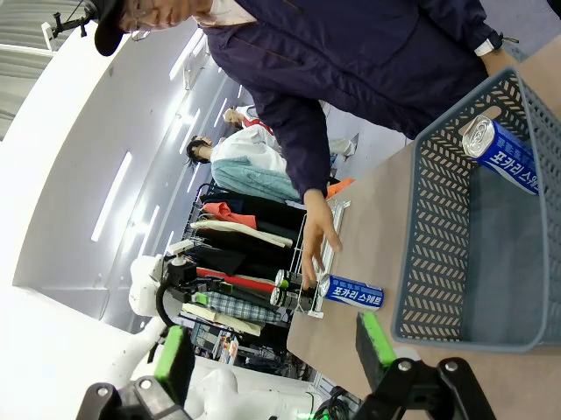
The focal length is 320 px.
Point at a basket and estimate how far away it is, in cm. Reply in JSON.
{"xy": [479, 288], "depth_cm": 38.4}
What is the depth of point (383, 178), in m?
0.825
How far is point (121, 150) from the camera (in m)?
2.911
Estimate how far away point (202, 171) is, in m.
5.243
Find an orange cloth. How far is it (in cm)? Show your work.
Pixel: (219, 209)
Opposite edges: (203, 206), (255, 219)
Span in the image = sqrt((255 - 203)^2 + (219 - 206)^2) = 54 px
Physical span ≈ 34.0 cm
Distance from the camera = focal length * physical span / span in the image = 320 * 34.0 / 54 = 201.5 cm
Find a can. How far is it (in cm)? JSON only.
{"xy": [487, 142], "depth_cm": 29.3}
